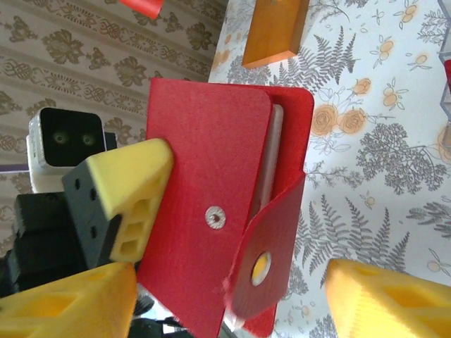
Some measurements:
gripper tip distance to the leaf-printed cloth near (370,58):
30.2 centimeters
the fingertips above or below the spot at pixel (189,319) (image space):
above
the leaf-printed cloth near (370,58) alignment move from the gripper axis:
right: 15.7 centimeters, up: 5.5 centimeters
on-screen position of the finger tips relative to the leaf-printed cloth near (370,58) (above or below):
below
